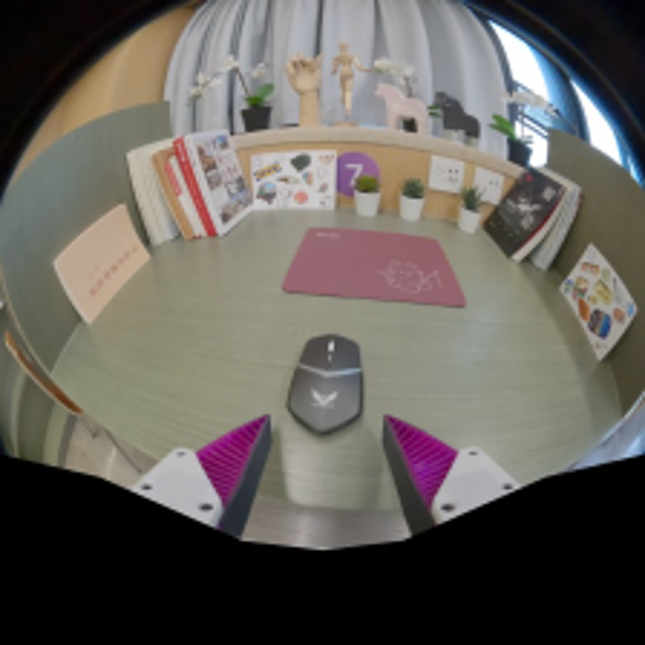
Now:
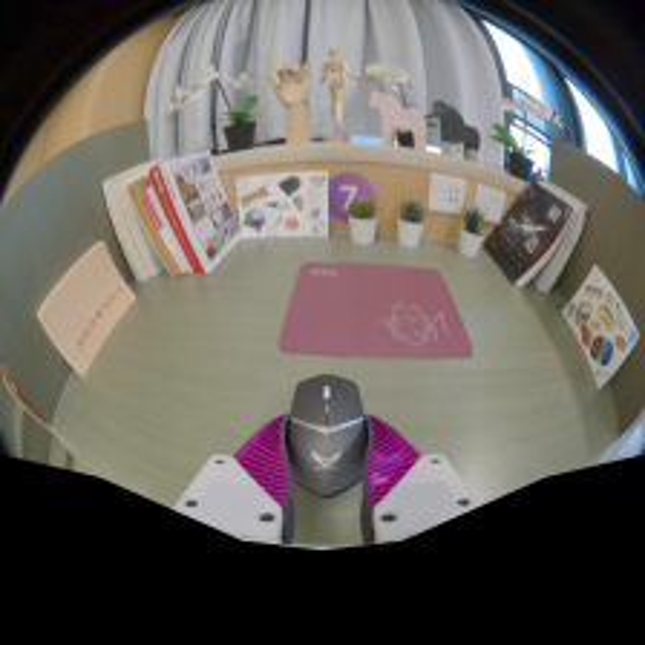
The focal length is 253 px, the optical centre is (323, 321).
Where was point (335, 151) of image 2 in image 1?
[343, 132]
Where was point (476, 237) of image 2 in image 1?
[474, 214]
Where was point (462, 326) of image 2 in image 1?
[456, 284]
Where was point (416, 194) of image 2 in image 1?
[417, 173]
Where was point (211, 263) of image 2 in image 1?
[224, 227]
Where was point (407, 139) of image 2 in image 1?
[410, 125]
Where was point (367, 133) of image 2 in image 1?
[374, 122]
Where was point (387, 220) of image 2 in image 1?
[390, 196]
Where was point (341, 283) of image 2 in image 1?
[343, 244]
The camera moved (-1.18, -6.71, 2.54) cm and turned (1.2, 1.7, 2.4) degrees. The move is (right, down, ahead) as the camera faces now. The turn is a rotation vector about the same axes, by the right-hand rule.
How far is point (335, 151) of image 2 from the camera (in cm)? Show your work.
Match in image 1: (343, 132)
Lens distortion: too large to triangulate
Estimated depth ≈ 43.8 cm
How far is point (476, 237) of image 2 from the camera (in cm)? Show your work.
Match in image 1: (474, 214)
Lens distortion: too large to triangulate
Estimated depth ≈ 45.4 cm
